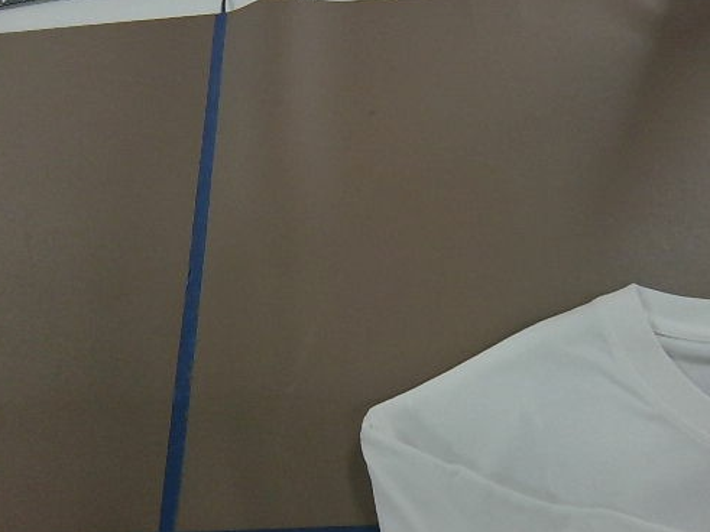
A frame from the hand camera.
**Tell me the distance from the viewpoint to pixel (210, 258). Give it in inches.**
About 18 inches.

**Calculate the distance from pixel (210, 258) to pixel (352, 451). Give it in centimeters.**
About 16 centimeters.

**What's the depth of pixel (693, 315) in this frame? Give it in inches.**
About 15 inches.

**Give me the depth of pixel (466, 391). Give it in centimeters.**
About 39 centimeters.

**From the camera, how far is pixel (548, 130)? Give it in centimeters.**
About 46 centimeters.

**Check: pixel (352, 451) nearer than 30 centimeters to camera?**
No.

